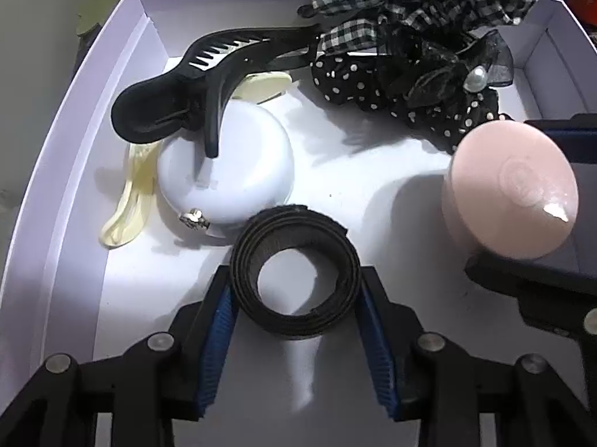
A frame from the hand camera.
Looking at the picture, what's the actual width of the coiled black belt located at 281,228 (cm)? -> About 4.1 cm, judging by the image.
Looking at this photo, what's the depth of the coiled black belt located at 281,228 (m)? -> 0.118 m or so.
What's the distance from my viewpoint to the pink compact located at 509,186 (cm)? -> About 10.1 cm from the camera.
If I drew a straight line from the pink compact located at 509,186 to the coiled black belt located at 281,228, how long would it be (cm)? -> About 7.7 cm.
